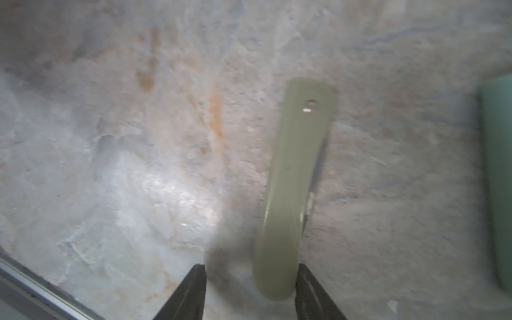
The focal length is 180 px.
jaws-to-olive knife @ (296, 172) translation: Right by 2.2 cm, up by 4.7 cm, forward by 1.5 cm.
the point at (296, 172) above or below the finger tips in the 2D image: Above.
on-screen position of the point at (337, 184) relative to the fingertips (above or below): Above.
